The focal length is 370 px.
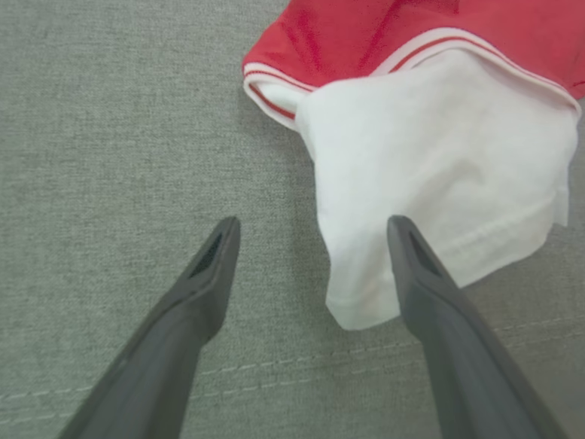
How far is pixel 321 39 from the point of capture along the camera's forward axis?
0.485 feet

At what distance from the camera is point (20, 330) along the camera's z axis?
0.375 ft

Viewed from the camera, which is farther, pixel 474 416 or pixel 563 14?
pixel 563 14

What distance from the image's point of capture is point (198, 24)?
0.581 feet

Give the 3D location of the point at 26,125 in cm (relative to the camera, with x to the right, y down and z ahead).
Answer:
(-10.1, -3.6, 13.9)

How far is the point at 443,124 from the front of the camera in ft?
0.418

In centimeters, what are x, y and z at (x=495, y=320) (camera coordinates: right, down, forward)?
(8.2, 4.1, 14.3)

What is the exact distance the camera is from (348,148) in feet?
0.392

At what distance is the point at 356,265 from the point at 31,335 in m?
0.104

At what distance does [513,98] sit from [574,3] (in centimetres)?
12.4

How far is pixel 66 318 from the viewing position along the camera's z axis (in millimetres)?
118

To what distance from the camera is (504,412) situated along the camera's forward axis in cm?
5.7

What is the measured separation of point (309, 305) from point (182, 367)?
0.211 ft

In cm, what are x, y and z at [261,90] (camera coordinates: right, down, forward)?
(-1.2, -4.8, 13.7)

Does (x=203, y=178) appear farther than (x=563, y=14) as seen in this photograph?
No

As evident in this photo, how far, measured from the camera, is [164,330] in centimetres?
7.4

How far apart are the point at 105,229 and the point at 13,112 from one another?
6.2cm

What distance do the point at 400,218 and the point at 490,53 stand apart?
0.088 meters

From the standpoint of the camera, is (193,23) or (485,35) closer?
(485,35)

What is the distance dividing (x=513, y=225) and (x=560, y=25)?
5.58 inches

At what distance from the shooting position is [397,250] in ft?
0.326

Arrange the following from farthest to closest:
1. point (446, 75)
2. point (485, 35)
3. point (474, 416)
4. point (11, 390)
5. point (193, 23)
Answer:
point (193, 23)
point (485, 35)
point (446, 75)
point (11, 390)
point (474, 416)

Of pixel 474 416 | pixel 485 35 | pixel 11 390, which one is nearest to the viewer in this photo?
pixel 474 416
